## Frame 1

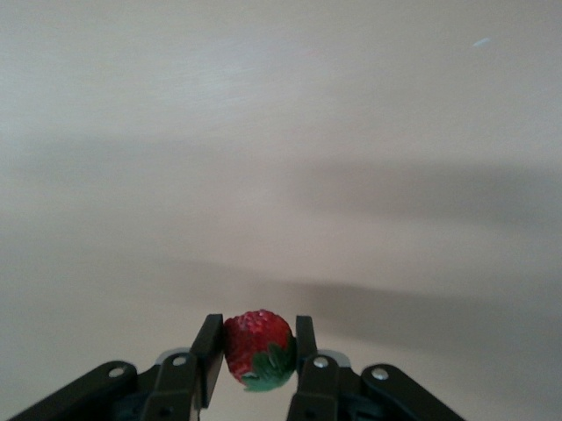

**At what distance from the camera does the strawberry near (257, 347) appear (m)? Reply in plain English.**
0.137 meters, roughly.

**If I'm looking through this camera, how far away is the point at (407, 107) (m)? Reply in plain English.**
Around 0.181 meters.

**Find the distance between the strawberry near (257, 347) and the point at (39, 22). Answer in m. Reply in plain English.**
Straight line: 0.238 meters.

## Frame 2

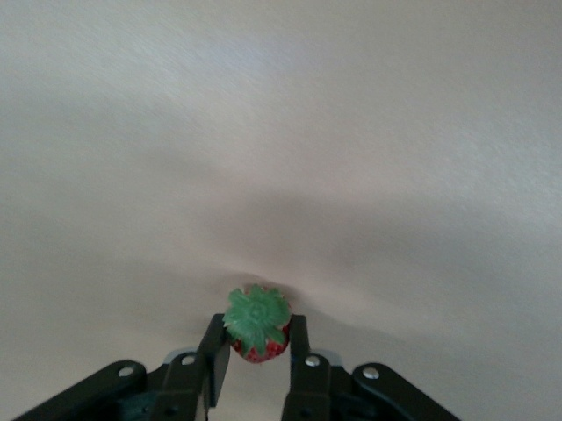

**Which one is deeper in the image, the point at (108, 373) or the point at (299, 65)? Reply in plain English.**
Farther: the point at (299, 65)

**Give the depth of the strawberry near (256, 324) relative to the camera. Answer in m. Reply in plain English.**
The camera is 0.138 meters from the strawberry near (256, 324).

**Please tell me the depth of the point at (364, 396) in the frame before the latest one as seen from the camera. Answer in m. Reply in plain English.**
Its depth is about 0.105 meters.

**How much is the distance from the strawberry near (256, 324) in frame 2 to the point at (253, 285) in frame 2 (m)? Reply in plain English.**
About 0.023 meters apart.

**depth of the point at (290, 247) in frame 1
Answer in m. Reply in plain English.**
That's 0.213 meters.

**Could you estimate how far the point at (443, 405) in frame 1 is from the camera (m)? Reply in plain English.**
It's roughly 0.095 meters from the lens.

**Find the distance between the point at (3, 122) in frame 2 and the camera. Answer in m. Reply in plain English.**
0.158 meters or so.

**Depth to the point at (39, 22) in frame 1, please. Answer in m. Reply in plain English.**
Somewhere near 0.213 meters.

